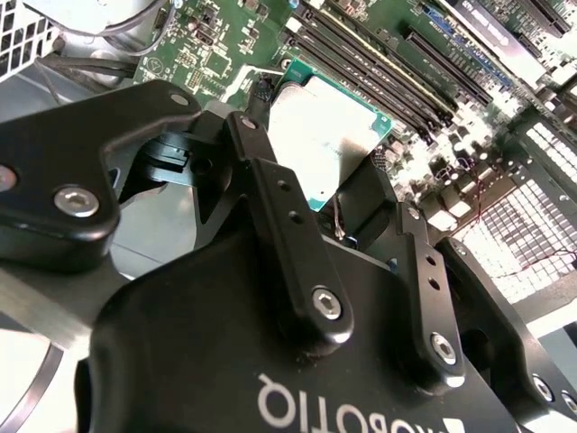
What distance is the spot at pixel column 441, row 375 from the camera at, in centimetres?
I'd estimate 7.2 cm.

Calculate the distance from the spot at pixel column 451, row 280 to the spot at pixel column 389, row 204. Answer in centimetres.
It's about 3.5 cm.

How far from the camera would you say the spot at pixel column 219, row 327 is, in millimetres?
Close to 64 mm.

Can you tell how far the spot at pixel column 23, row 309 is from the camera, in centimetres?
Around 6.5 cm.

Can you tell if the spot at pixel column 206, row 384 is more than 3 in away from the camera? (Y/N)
N.

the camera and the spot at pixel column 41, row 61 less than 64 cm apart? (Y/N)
Y.

